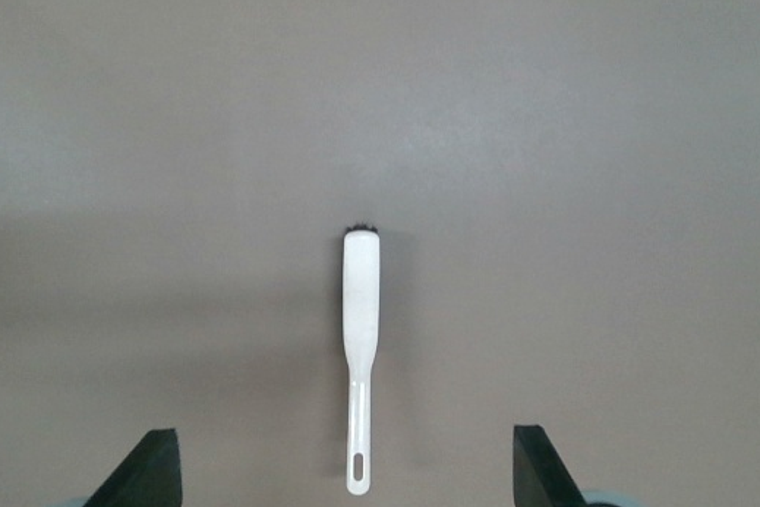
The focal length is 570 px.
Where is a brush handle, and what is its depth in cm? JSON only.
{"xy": [359, 386], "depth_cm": 61.6}
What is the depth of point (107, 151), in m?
0.64
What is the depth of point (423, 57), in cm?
64.3
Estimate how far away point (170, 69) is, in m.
0.64
